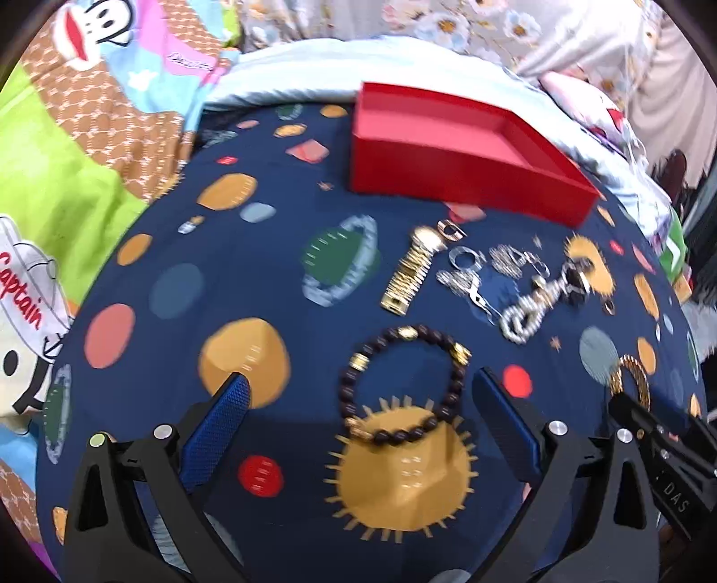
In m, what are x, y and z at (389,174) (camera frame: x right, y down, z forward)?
(0.023, -0.088, 0.193)

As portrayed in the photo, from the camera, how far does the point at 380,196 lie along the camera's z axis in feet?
0.685

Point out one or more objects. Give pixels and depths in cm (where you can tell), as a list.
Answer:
- empty red box [466, 157]: 17.4 cm
- gold watch [409, 274]: 16.5 cm
- gold braided bangle [631, 377]
- dark bead bracelet [403, 385]
- navy planet-print cloth [269, 278]: 15.7 cm

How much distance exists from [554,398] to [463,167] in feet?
0.559

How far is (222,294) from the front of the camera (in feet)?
0.484

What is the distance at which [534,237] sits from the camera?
0.648 ft

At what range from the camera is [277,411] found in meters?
0.114

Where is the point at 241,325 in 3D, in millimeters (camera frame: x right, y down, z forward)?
(-63, 18, 137)

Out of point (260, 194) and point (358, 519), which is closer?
point (358, 519)

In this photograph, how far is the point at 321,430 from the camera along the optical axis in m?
0.111

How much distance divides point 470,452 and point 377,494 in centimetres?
4.8

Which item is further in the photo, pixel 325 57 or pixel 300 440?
pixel 325 57

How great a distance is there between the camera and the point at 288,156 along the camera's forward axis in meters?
0.246

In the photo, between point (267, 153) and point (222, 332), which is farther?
point (267, 153)

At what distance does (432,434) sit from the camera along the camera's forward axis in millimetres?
112

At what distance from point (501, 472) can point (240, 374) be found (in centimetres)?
13.1

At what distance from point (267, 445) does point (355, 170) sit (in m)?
0.185

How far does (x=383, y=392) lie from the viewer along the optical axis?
0.407 feet
